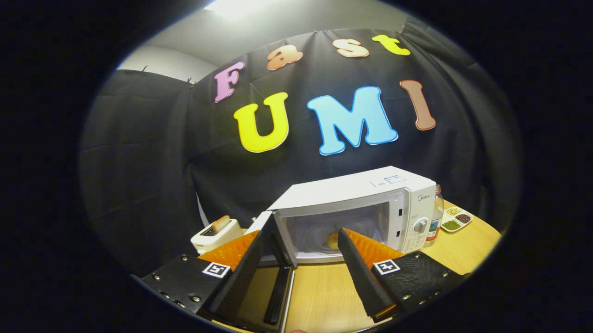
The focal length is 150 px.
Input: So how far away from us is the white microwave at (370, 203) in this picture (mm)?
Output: 280 millimetres, roughly.
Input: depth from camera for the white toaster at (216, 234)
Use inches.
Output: The camera is 15.6 inches from the white toaster at (216, 234).
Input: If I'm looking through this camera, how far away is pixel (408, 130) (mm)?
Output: The depth is 512 millimetres.
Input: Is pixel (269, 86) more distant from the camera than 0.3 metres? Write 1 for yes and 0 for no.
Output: 1
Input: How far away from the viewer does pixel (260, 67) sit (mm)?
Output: I'd say 659 millimetres.
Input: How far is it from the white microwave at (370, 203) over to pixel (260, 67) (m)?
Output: The distance is about 0.948 metres.
